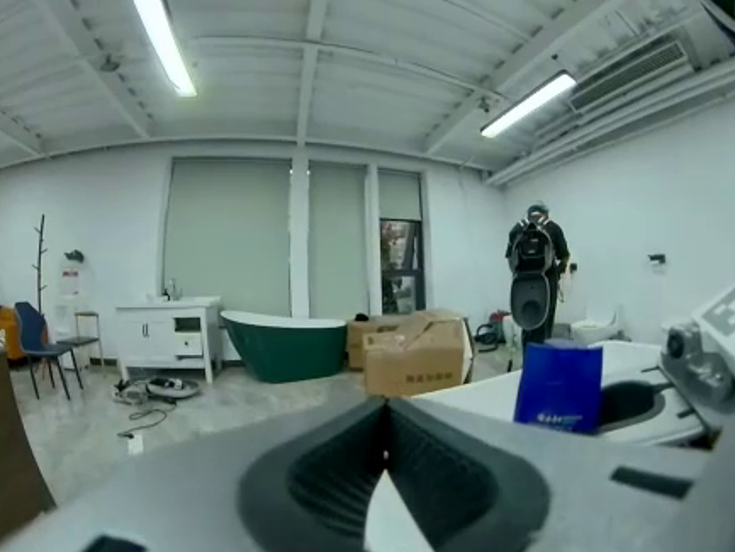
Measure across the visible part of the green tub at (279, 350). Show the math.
Real size ≈ 106.6 cm
Opposite edges: (235, 345), (344, 354)
Size in the image = √((344 - 235)² + (354 - 345)²) = 109 px
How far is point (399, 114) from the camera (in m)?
2.796
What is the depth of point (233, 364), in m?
2.690
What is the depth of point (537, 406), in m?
0.140
